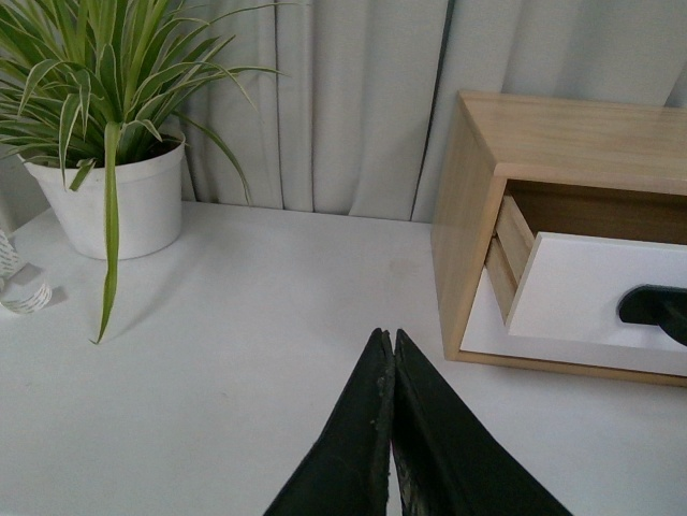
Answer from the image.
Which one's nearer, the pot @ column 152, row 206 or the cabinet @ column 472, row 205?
Of the pot @ column 152, row 206 and the cabinet @ column 472, row 205, the camera is closer to the cabinet.
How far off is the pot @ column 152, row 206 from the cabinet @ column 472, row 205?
The segment joining the cabinet @ column 472, row 205 and the pot @ column 152, row 206 has a length of 39.3 cm.
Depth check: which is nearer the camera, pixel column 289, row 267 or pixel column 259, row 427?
Between pixel column 289, row 267 and pixel column 259, row 427, the one closer to the camera is pixel column 259, row 427.
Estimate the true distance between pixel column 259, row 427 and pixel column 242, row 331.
Measured in 3D, the distance from pixel column 259, row 427 to pixel column 242, row 331 is 12.8 cm.
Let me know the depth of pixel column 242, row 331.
Looking through the camera, pixel column 242, row 331 is about 47.3 cm away.
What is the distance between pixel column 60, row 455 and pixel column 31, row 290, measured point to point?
The direct distance between pixel column 60, row 455 and pixel column 31, row 290 works out to 25.8 cm.
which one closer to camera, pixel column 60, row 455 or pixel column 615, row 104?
Between pixel column 60, row 455 and pixel column 615, row 104, the one closer to the camera is pixel column 60, row 455.
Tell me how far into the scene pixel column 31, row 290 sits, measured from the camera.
The estimated depth of pixel column 31, row 290 from the camera is 51.5 cm.
